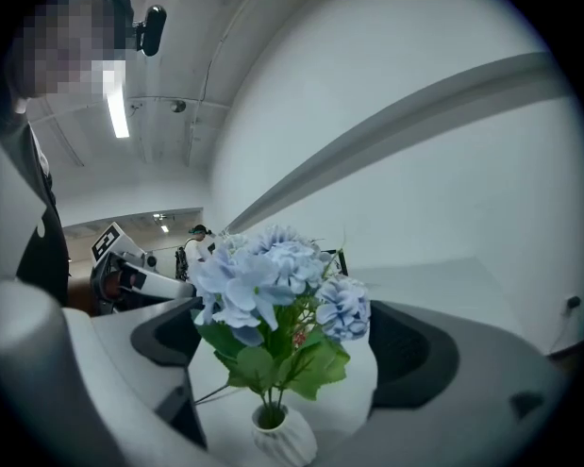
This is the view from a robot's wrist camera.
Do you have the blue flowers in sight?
Yes
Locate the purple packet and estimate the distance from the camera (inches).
Not in frame
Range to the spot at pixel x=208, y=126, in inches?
Roughly 70.0 inches
